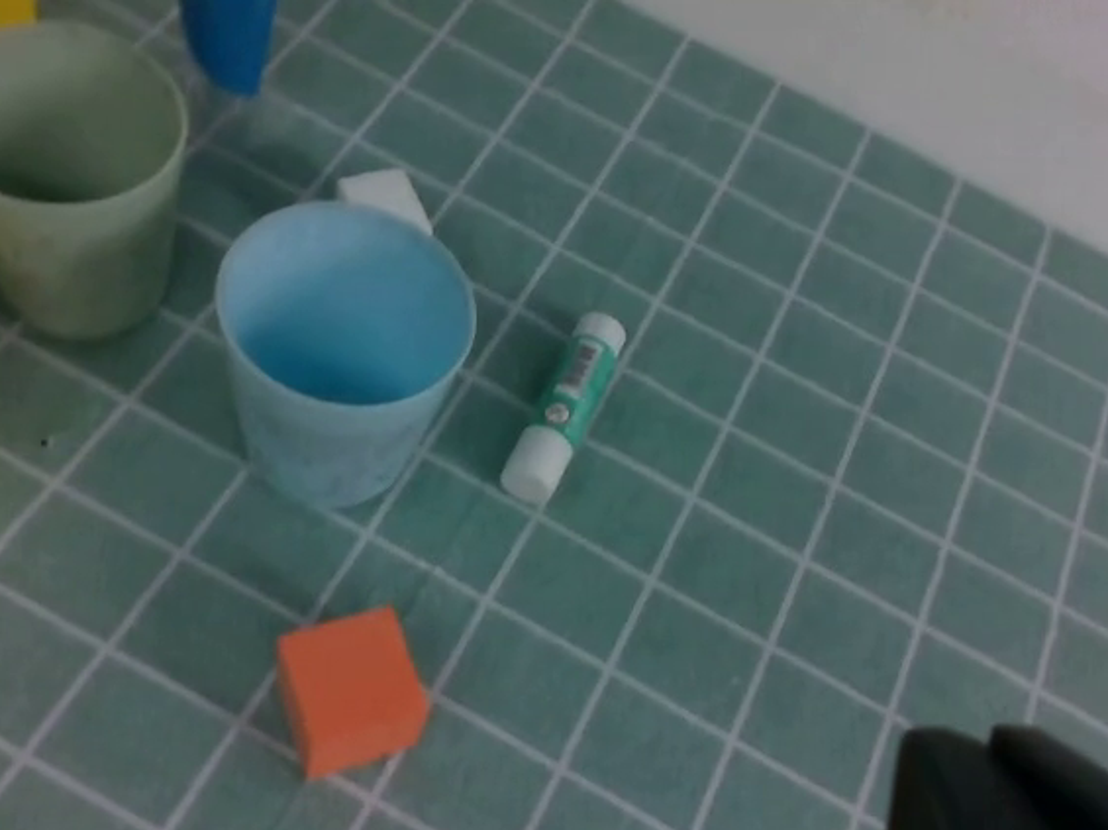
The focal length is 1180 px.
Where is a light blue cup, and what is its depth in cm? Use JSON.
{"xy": [344, 309], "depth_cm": 40.0}
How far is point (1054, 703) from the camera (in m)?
0.443
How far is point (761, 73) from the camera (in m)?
0.578
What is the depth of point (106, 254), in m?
0.379
